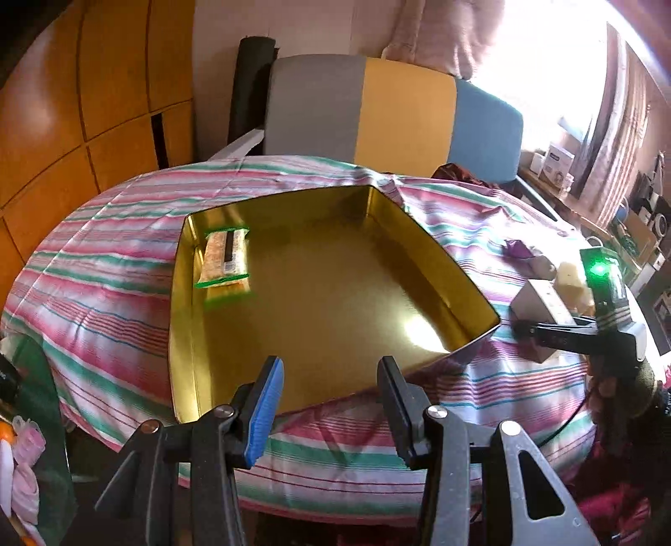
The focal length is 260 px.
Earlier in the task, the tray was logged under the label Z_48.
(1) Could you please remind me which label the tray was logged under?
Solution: It was Z_48.
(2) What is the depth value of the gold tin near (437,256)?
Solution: ~26.8 cm
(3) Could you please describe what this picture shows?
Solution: A black gripper with blue on its fingers is in front of a shiny gold tray holding a small wrapped packet, on a striped cloth, with a grey, yellow and blue padded panel behind it and another black device with a green light on the right.
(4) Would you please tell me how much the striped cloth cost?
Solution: I'm sorry, but I can't tell the cloth's price from a photo.
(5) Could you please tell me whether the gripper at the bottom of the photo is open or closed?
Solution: The gripper is open, with a clear gap between its two fingers.
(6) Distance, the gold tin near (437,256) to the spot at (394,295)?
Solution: ~6.6 cm
